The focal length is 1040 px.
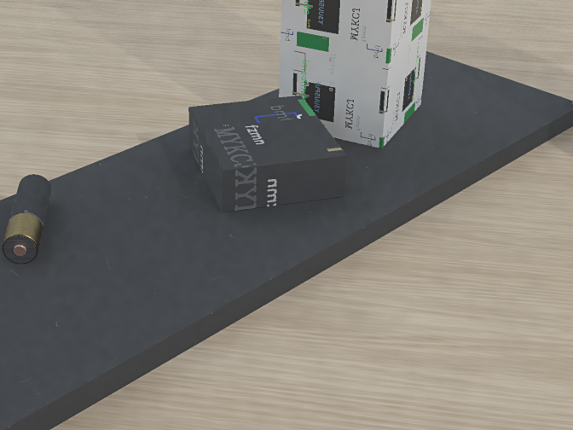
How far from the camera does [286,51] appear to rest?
2.158ft

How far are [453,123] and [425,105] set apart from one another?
32 millimetres

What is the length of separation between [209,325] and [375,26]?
0.222 metres

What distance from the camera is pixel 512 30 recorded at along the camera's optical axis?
89.1cm

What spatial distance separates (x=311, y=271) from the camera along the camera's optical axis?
0.556m

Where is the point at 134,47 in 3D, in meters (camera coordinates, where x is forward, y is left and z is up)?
(0.837, 0.123, 0.135)

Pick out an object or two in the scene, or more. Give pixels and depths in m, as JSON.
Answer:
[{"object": "battery", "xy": [26, 219], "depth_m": 0.541}, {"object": "box", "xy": [266, 153], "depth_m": 0.590}]

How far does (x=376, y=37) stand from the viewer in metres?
0.626

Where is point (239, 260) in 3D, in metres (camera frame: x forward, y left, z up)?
(0.546, 0.025, -0.024)

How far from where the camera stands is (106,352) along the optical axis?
476 millimetres

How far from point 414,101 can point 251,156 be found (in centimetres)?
16.4

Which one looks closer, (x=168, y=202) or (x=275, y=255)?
(x=275, y=255)

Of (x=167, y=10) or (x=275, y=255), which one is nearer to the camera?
(x=275, y=255)

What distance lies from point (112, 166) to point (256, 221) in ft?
0.352

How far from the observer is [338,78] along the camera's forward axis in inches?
25.60

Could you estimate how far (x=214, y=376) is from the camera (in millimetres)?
485

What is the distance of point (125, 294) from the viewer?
516 millimetres
